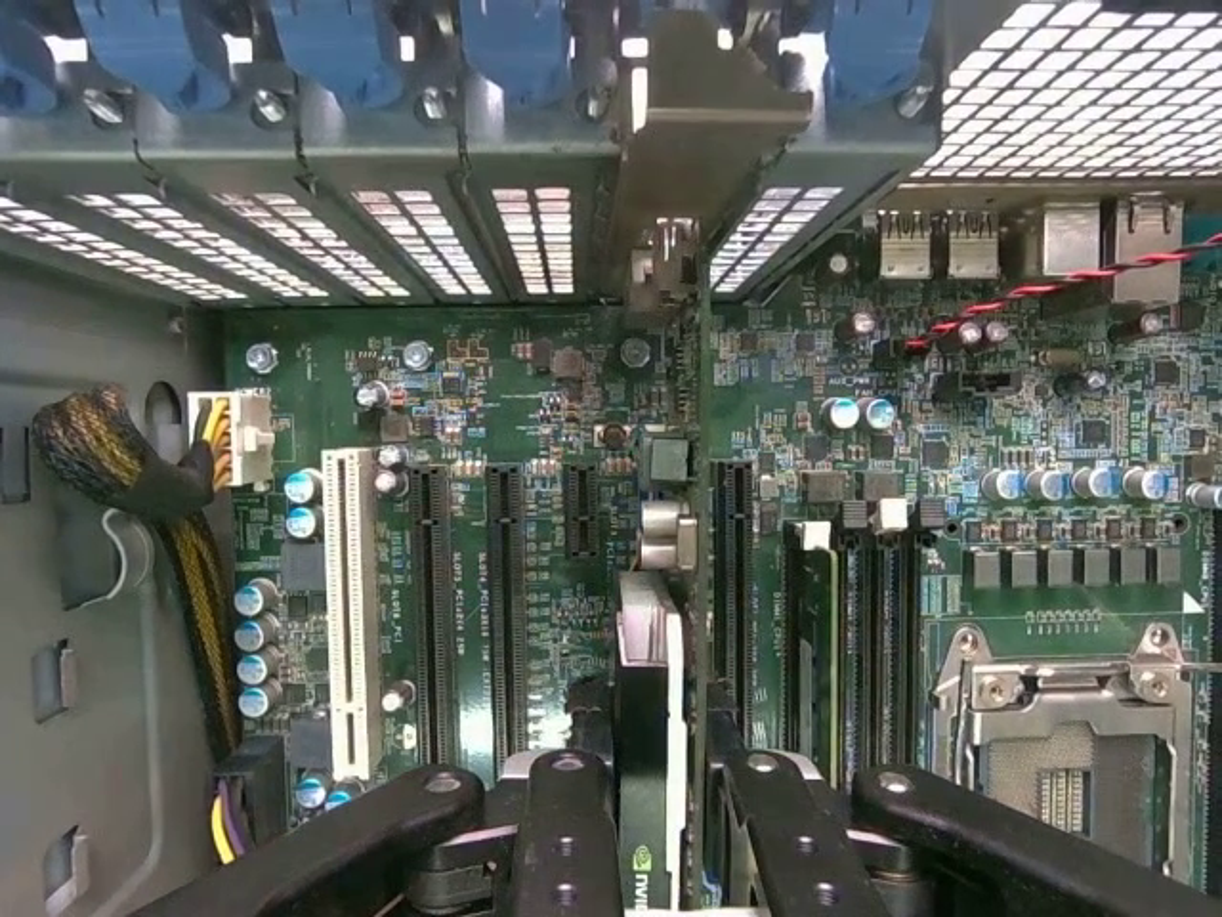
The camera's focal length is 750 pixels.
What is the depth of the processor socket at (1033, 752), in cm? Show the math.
Physical size ~ 7.5 cm
Endpoints: (934, 752), (1190, 752)
Size in the image = 1190 - 934 = 256 px
Distance from the camera = focal length * physical size / size in the image = 750 * 7.5 / 256 = 22.0 cm
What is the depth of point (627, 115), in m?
0.090
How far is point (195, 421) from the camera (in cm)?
17.3
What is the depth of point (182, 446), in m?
0.192
